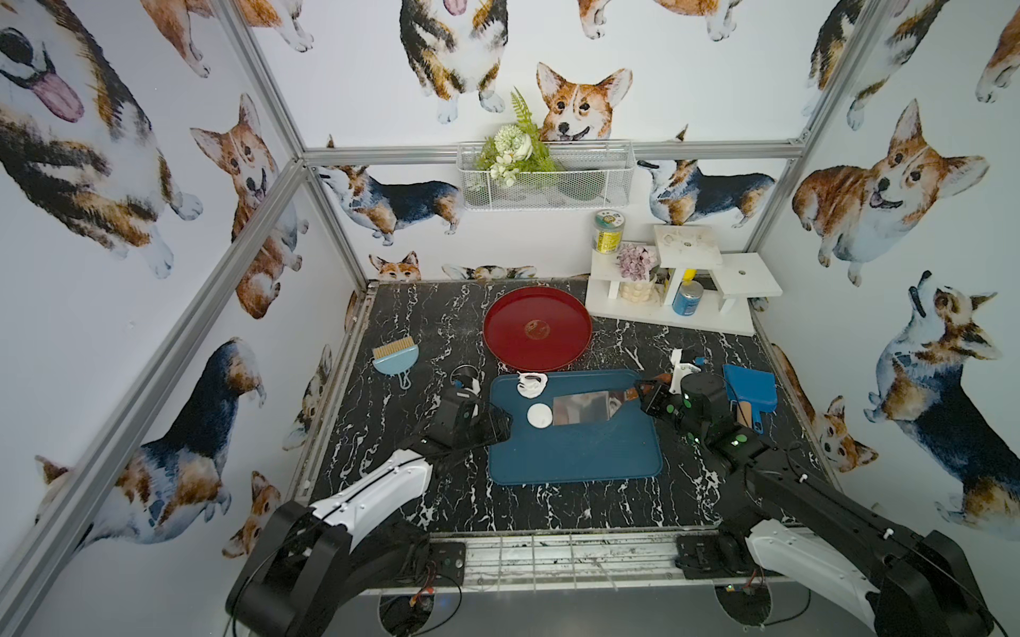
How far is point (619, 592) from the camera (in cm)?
72.9
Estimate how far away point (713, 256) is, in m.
0.977
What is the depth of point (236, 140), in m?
0.748
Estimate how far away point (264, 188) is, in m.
0.827
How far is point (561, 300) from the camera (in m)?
1.195
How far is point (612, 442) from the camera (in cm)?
90.1
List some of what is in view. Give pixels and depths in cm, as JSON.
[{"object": "purple flower pot", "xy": [638, 264], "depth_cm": 96.7}, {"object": "white tiered shelf stand", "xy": [685, 279], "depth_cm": 108.9}, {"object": "artificial green white plant", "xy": [513, 148], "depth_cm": 80.7}, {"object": "yellow green can", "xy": [608, 225], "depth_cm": 102.5}, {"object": "blue bottle yellow cap", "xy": [687, 298], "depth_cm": 108.0}, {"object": "round red tray", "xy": [537, 328], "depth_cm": 111.9}]
